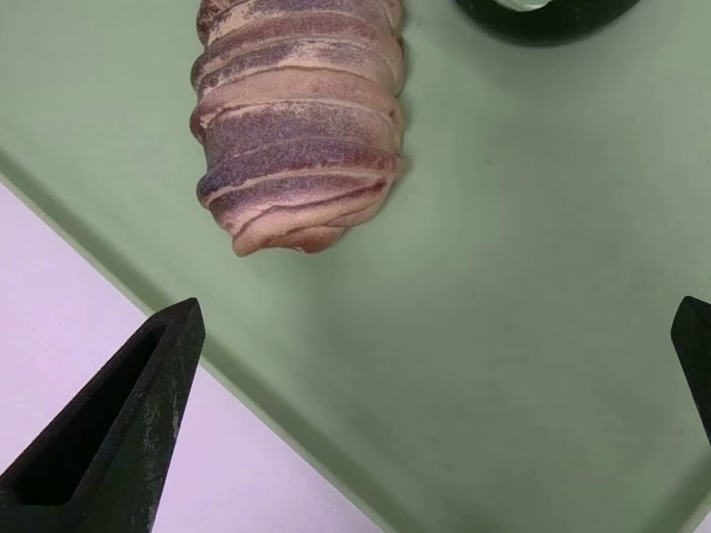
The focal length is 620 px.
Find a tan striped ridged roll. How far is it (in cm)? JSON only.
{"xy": [299, 64], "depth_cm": 17.9}
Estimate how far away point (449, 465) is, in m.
0.195
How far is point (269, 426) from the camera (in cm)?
20.5
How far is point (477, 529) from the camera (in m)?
0.190
